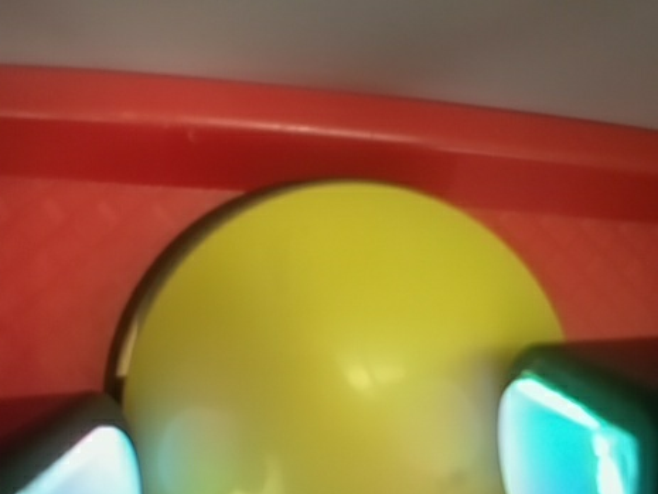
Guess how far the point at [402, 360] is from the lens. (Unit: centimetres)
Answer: 6 cm
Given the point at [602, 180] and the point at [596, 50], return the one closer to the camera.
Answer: the point at [596, 50]
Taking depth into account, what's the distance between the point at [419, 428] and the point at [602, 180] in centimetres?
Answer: 8 cm
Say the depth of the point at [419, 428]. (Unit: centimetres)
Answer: 6 cm
